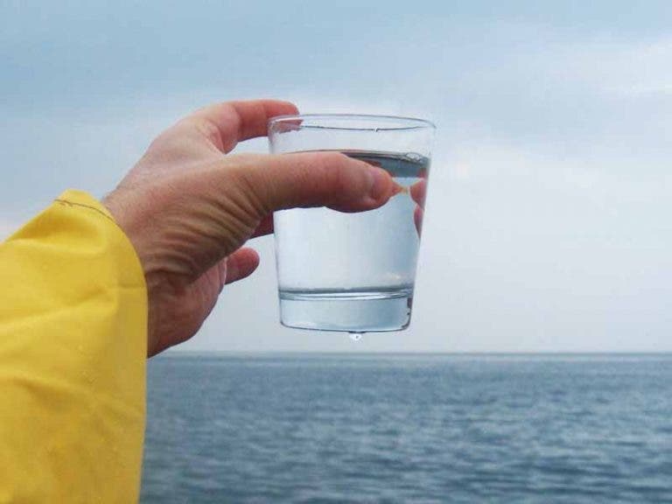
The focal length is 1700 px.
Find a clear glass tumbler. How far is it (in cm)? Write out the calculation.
Position in the image: (360, 242)
Opposite edges: (339, 330), (368, 116)
Apparent size = √((368 - 339)² + (330 - 116)²) = 216 px
Physical size ≈ 9.5 cm
Depth = focal length · physical size / apparent size = 1700 · 9.5 / 216 = 74.8 cm
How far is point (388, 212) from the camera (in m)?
0.750
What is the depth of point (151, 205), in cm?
71.1
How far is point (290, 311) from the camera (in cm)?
76.9
